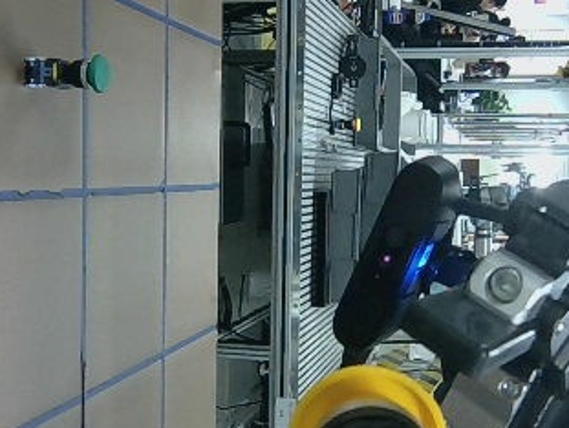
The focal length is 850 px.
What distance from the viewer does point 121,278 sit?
1.10 metres

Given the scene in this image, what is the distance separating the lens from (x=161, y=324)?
4.057ft

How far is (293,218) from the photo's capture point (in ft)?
6.91

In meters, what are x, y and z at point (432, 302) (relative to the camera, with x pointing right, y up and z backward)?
(0.039, -0.023, -0.221)

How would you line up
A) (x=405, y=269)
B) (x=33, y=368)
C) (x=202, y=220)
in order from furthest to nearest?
(x=202, y=220), (x=33, y=368), (x=405, y=269)

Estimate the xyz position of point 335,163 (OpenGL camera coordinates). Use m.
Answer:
(0.150, 0.147, -2.472)

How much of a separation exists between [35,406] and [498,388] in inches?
29.91

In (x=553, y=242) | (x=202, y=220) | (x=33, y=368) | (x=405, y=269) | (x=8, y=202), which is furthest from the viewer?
(x=202, y=220)

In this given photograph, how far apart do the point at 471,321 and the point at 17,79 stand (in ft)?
2.40

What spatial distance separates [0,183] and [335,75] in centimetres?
171.4

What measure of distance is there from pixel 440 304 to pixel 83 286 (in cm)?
82.9

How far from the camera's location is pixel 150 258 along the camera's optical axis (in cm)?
118.4

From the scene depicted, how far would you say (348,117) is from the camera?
2.59 meters

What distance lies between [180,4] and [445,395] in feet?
3.55

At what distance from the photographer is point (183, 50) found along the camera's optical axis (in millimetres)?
1280

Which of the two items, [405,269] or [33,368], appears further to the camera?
[33,368]

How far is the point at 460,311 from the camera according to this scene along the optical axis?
0.21 metres

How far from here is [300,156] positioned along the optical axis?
212.5 centimetres

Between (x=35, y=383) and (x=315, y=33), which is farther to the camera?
(x=315, y=33)

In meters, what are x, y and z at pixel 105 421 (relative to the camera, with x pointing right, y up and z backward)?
(-0.223, -0.259, -1.070)

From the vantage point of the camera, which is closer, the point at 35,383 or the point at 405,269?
the point at 405,269

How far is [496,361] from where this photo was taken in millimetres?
204

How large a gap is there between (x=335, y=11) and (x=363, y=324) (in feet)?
7.14
